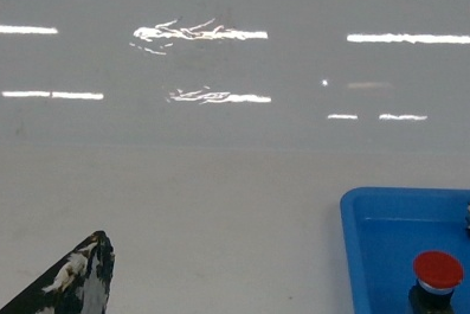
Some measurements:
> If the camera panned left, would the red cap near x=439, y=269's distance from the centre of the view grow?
Yes.
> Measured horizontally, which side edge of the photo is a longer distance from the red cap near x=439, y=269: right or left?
Left.
